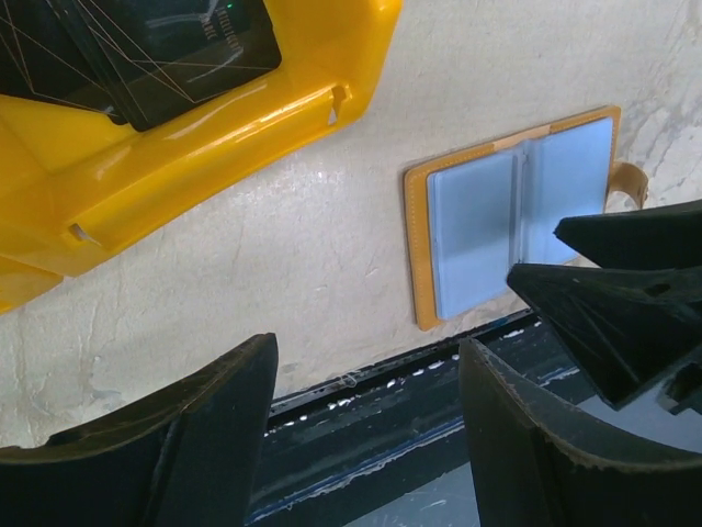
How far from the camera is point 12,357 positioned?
197 millimetres

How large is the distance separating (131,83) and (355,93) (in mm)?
75

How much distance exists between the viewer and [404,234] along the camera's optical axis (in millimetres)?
256

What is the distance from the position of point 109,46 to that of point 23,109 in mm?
35

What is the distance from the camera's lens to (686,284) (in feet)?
0.523

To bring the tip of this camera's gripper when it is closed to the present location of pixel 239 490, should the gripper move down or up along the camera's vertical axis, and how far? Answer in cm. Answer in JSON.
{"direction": "down", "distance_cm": 2.7}

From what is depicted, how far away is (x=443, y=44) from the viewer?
0.721ft

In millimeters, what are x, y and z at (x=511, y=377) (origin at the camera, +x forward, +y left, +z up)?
(104, -37, -26)

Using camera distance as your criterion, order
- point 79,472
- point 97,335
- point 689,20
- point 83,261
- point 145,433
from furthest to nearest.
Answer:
1. point 689,20
2. point 97,335
3. point 83,261
4. point 145,433
5. point 79,472

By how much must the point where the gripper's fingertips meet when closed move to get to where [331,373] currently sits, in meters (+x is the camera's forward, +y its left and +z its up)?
(0.129, 0.016, -0.039)

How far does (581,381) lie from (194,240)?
35.0cm

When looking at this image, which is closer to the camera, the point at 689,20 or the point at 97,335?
the point at 97,335

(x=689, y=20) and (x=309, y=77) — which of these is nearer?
(x=309, y=77)

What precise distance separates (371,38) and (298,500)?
0.897 ft

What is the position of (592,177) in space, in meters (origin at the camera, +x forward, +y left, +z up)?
(0.289, -0.155, 0.055)

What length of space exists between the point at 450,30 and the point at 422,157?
60mm

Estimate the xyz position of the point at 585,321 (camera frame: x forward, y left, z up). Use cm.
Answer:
(20.9, -10.9, -2.7)

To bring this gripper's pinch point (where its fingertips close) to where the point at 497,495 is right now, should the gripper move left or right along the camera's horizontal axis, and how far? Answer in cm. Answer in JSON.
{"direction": "right", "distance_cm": 2.5}

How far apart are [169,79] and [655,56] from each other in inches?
11.45

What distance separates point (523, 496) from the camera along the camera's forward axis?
0.245 ft

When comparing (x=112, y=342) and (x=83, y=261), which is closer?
(x=83, y=261)

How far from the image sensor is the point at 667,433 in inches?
21.80

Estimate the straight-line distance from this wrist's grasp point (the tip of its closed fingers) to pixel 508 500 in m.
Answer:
0.071

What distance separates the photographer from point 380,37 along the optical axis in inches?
5.20

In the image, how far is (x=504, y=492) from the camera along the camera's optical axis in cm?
8.7

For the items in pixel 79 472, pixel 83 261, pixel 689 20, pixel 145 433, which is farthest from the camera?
pixel 689 20

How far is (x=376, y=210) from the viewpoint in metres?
0.242
